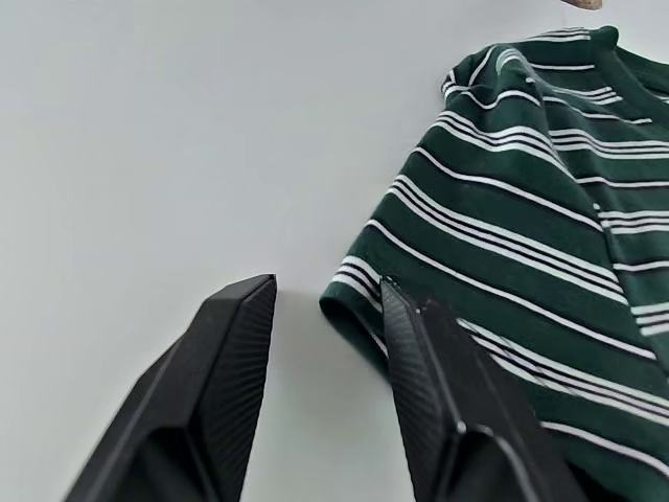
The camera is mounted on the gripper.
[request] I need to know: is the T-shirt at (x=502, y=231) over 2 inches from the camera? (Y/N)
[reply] Y.
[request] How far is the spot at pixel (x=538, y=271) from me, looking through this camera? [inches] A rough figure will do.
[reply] 4 inches.
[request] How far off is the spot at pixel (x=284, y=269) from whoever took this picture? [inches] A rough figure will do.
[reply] 4 inches.
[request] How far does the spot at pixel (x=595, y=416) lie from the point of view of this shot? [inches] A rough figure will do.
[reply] 4 inches.
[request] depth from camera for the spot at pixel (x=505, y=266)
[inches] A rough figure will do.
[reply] 5 inches.
